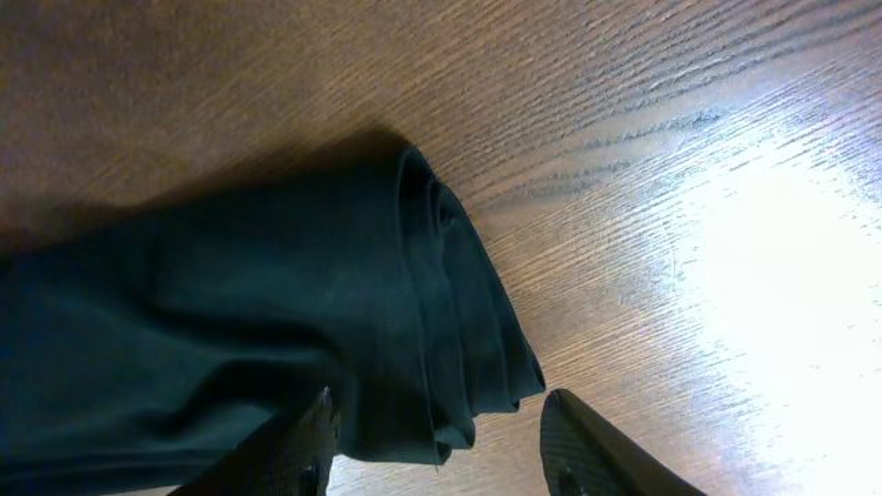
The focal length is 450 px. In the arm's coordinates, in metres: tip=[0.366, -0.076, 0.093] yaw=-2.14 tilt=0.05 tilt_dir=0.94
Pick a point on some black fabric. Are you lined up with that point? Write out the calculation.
Black fabric: pixel (273, 291)
Going straight down, the gripper lands at: (448, 247)
Error right in the picture: about -0.069 m
Error up in the picture: about -0.019 m
Picture right, in the arm's axes = (cos(yaw), sin(yaw)) = (cos(-2.14), sin(-2.14)) = (-0.539, -0.842)
Picture up, in the arm's axes = (-sin(yaw), cos(yaw)) = (0.842, -0.539)
Move = error right * picture right + error up * picture up = -0.069 * (-0.539, -0.842) + (-0.019) * (0.842, -0.539) = (0.021, 0.068) m
Target = tip + move = (0.366, -0.076) + (0.021, 0.068) = (0.387, -0.008) m
Length of the move = sqrt(0.021^2 + 0.068^2) = 0.071 m
Lined up (within 0.02 m)? 0.071 >= 0.02, so no
